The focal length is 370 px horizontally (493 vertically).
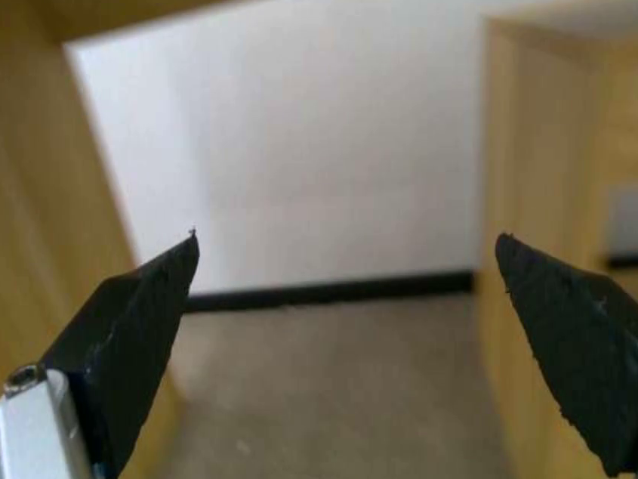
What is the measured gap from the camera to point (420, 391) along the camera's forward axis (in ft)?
2.32

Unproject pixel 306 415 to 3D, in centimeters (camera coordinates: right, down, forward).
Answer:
(-2.6, 26.3, 71.8)

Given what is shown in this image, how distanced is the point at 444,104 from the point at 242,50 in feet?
1.44

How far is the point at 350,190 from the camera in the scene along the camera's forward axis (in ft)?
2.83

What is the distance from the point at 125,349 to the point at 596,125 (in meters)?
0.35

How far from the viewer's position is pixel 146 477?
0.66 meters

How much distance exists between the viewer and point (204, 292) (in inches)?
40.76

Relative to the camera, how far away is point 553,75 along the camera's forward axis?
14.56 inches

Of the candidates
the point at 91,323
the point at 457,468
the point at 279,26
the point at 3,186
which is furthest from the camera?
the point at 279,26

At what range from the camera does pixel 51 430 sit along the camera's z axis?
0.06 metres

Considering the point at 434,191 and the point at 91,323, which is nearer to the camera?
the point at 91,323

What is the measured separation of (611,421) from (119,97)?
1.02 m

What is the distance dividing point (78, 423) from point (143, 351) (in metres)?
0.02

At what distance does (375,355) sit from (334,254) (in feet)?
0.73

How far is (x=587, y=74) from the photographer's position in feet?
1.00

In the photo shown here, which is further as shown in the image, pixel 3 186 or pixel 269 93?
pixel 269 93

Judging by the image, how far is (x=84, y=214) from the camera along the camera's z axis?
56.9 cm

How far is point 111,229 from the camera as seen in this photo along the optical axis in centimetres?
62.2

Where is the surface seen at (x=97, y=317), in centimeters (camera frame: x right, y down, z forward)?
(-5.2, 1.4, 8.4)

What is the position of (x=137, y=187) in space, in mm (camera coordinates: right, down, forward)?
(-478, -102, 961)

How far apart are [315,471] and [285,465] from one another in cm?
5.6

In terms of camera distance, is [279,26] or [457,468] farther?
[279,26]

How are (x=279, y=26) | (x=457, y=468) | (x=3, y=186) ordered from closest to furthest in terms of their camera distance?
1. (x=3, y=186)
2. (x=457, y=468)
3. (x=279, y=26)
